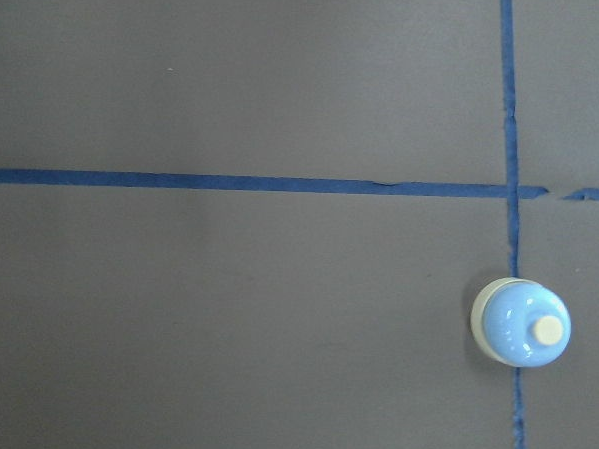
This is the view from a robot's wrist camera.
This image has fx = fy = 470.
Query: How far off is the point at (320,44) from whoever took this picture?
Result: approx. 34.0 cm
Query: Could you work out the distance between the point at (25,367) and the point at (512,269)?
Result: approx. 34.9 cm
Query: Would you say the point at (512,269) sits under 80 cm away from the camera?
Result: yep
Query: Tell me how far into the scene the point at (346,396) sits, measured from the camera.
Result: approx. 32.8 cm
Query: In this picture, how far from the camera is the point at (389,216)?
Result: approx. 34.0 cm
